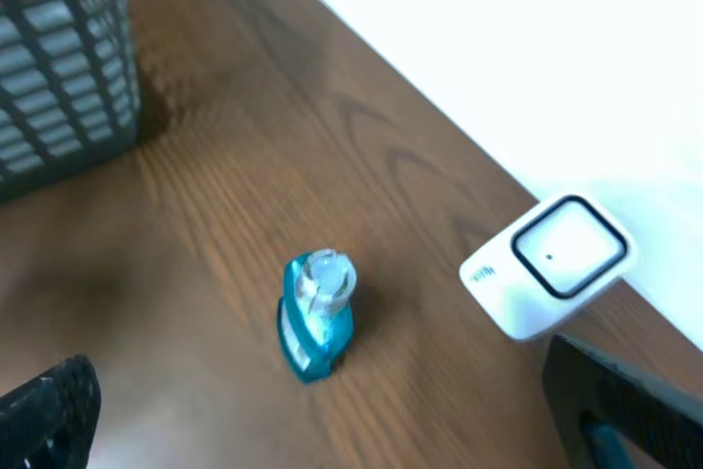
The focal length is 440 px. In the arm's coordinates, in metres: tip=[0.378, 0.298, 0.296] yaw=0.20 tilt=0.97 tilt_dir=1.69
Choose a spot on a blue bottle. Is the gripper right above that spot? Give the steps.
Blue bottle: at (315, 316)
Spot straight below the gripper: (264, 454)
Offset right in the picture ≈ 0.023 m
Offset up in the picture ≈ 0.069 m
Picture right, in the arm's axes = (cos(yaw), sin(yaw)) = (cos(0.20), sin(0.20)) = (0.980, 0.199)
Picture up, in the arm's axes = (-sin(yaw), cos(yaw)) = (-0.199, 0.980)
Move = offset right · picture right + offset up · picture up = 0.023 · (0.980, 0.199) + 0.069 · (-0.199, 0.980) = (0.009, 0.072) m
New position = tip + move = (0.378, 0.298) + (0.009, 0.072) = (0.387, 0.370) m
Distance to move = √(0.009² + 0.072²) = 0.073 m
Lined up (within 0.02 m)? 0.073 ≥ 0.02, so no
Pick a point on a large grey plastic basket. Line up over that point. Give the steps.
Large grey plastic basket: at (12, 92)
Spot straight below the gripper: (264, 454)
Offset right in the picture ≈ -0.202 m
Offset up in the picture ≈ 0.225 m
Picture right, in the arm's axes = (cos(yaw), sin(yaw)) = (cos(0.20), sin(0.20)) = (0.980, 0.199)
Picture up, in the arm's axes = (-sin(yaw), cos(yaw)) = (-0.199, 0.980)
Move = offset right · picture right + offset up · picture up = -0.202 · (0.980, 0.199) + 0.225 · (-0.199, 0.980) = (-0.243, 0.180) m
New position = tip + move = (0.378, 0.298) + (-0.243, 0.180) = (0.135, 0.478) m
Distance to move = √((-0.243)² + 0.180²) = 0.302 m
Lined up before moving (within 0.02 m)? 0.302 ≥ 0.02, so no
